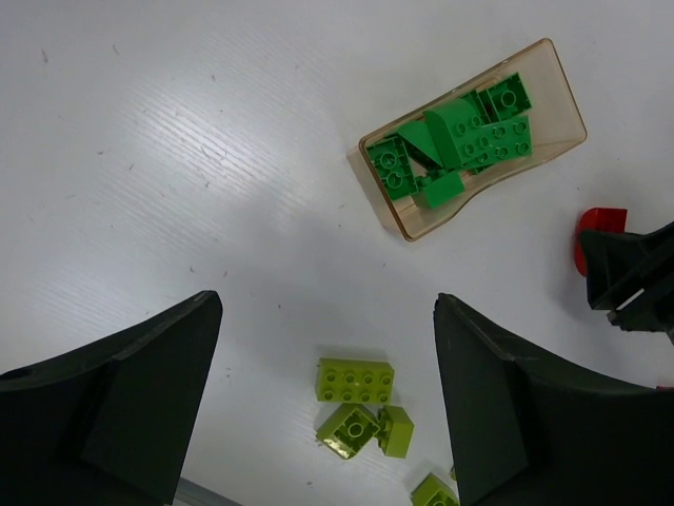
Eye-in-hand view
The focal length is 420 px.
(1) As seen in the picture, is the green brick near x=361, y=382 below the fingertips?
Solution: Yes.
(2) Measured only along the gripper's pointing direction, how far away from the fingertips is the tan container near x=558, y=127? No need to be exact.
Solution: 24 cm.
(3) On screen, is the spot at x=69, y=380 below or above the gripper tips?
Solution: Below.
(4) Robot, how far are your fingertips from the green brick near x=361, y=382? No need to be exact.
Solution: 22 cm.
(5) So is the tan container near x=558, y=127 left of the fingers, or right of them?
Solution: Right.
